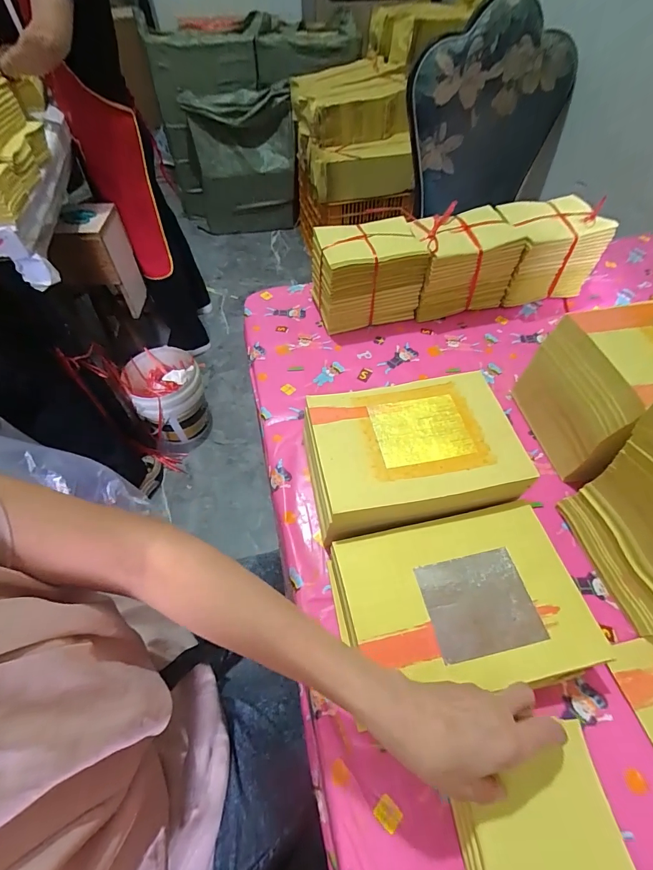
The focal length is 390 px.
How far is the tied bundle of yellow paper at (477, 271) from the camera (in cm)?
69.2
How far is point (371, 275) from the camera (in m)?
0.619
